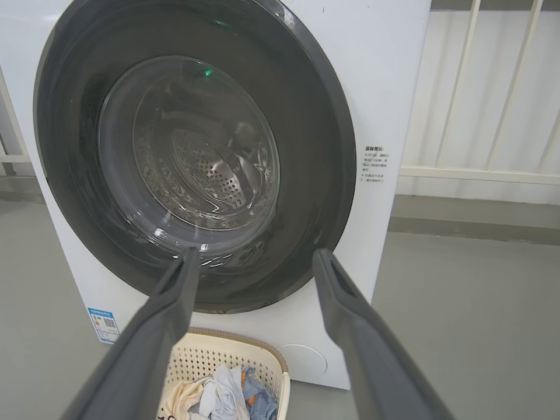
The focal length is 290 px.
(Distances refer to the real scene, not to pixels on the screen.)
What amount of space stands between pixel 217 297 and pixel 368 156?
30.6cm

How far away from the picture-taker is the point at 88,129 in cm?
40.0

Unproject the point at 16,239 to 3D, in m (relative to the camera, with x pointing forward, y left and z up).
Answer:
(1.052, 1.086, -0.123)

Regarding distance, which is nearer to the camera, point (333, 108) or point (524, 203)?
point (333, 108)

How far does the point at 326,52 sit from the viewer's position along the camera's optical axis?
0.329m

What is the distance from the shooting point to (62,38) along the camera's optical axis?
0.320m

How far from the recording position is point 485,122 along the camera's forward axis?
1124 millimetres

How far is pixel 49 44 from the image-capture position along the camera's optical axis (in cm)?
32.7

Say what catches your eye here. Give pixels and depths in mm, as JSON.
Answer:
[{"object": "door", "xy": [312, 146], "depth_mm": 339}]

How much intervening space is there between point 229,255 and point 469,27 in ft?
3.637

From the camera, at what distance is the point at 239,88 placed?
0.356 m

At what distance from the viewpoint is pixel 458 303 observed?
82.8cm

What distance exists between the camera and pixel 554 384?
0.604m

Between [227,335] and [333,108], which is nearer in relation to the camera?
[333,108]

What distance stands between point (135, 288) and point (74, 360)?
0.308 m

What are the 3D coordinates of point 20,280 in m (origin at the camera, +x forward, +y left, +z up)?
(0.820, 0.833, -0.230)

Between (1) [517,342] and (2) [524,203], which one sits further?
(2) [524,203]

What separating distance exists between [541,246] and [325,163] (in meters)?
1.191
